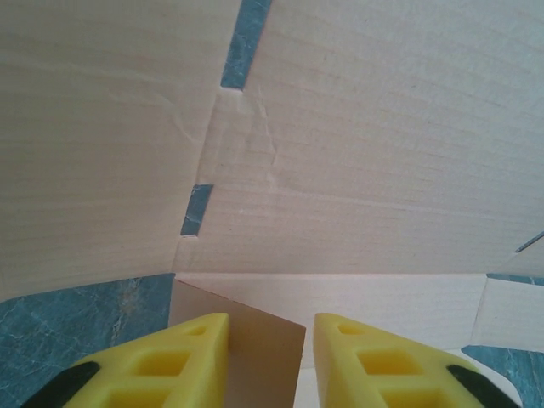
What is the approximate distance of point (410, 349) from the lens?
0.069 meters

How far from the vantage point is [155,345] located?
2.81 inches

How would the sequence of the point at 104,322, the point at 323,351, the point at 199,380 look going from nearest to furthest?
the point at 199,380 < the point at 323,351 < the point at 104,322

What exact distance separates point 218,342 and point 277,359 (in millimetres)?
18

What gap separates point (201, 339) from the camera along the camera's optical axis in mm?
74

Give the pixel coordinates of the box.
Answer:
[340,170]

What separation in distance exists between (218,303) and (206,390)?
0.030 metres

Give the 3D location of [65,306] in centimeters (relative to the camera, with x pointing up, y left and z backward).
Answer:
(-5.5, 11.0, -17.9)

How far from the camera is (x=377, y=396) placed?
0.054m

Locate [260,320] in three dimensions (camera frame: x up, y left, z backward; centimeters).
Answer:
(-3.0, 0.2, -8.6)

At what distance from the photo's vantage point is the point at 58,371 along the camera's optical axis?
0.165m

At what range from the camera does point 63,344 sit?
0.171 m

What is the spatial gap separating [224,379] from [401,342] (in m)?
0.046

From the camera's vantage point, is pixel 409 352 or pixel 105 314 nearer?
pixel 409 352

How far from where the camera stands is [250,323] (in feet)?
0.288

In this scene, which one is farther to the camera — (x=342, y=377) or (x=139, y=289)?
(x=139, y=289)

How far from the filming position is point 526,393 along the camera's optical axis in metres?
0.227

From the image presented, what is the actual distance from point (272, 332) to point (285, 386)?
1.3 cm
